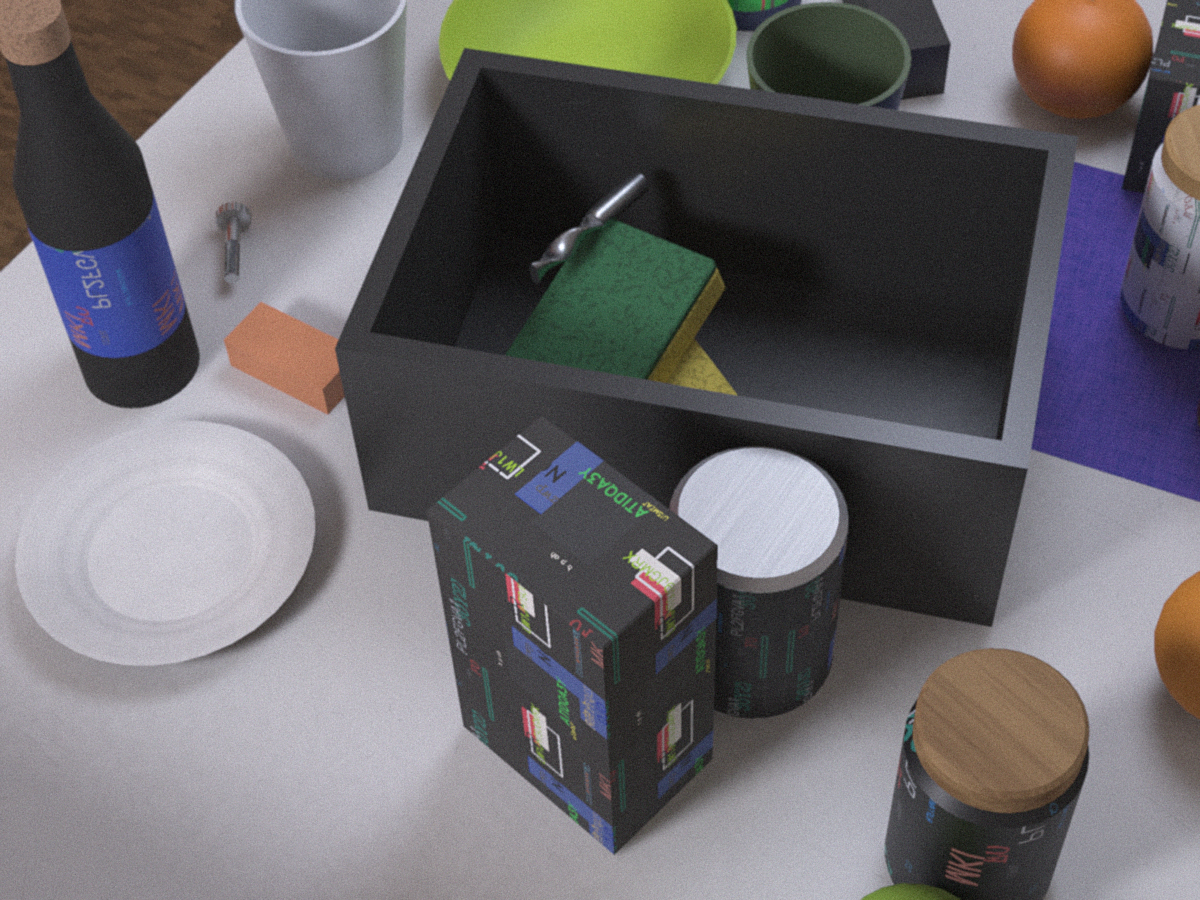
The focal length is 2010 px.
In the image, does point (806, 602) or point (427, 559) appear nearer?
point (806, 602)

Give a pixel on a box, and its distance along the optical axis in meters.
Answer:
(579, 629), 0.729 meters

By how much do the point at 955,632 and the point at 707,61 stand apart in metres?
0.39

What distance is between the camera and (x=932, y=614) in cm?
92.1

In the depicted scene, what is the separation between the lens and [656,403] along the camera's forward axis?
0.85 m

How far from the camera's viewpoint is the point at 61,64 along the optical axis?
2.823 ft

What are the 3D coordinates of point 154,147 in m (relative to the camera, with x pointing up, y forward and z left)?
(0.170, 1.129, 0.250)

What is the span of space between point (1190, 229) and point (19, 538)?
0.57 m

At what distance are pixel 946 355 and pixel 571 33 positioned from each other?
1.035ft

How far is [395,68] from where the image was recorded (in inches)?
41.80

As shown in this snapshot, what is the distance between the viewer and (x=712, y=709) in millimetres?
845

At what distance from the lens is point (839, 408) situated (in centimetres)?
99.4

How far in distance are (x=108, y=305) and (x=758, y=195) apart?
0.32 metres

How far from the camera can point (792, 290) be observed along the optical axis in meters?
1.04

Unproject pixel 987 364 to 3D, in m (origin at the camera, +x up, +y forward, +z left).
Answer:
(0.043, 1.009, -0.195)

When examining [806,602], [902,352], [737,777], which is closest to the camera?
[806,602]

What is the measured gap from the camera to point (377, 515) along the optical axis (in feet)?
3.17

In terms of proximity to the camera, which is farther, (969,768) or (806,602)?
(806,602)
